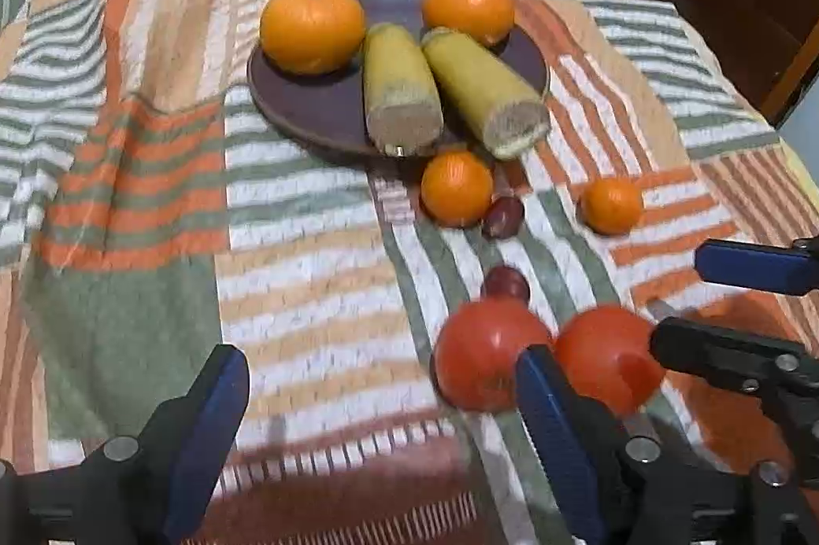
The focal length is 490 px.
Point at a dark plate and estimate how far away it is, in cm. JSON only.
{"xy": [314, 109], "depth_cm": 27.6}
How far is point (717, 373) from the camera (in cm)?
11.3
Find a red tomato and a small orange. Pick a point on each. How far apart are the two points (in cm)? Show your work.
Red tomato: at (481, 344), depth ≈ 16.7 cm
Small orange: at (454, 180), depth ≈ 23.0 cm
Gap across the image ≈ 6.4 cm
Depth gap = 23.0 - 16.7 = 6.3 cm
Total distance = √(gap across the image² + depth gap²) = √(6.4² + 6.3²) = 9.0 cm
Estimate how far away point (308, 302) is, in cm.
21.4
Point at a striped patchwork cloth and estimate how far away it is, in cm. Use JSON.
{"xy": [96, 212], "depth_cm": 22.6}
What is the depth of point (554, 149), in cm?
27.1
